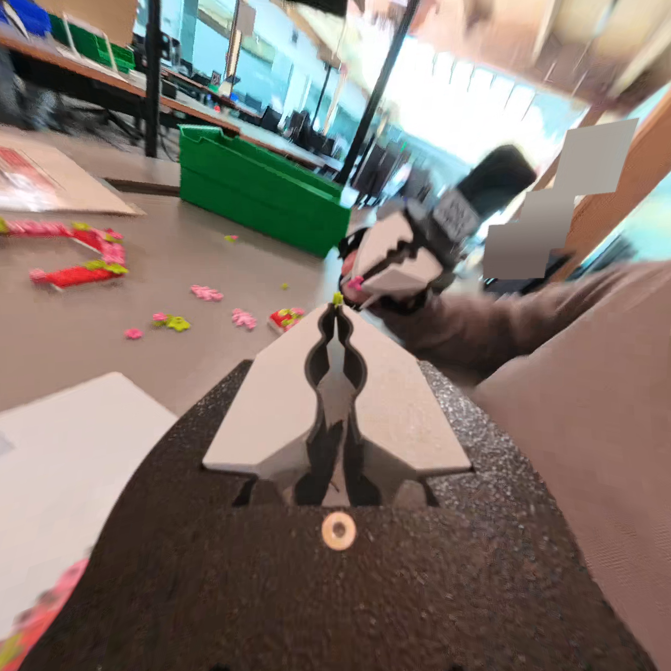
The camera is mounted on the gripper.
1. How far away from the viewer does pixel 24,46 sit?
Maybe 100.8 cm.
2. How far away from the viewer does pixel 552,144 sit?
Maybe 481.7 cm.
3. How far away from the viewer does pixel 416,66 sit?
Maybe 499.0 cm.
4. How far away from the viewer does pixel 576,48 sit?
Maybe 418.5 cm.
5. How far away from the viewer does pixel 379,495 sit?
Maybe 19.4 cm.
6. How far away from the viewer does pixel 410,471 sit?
Maybe 6.4 cm.
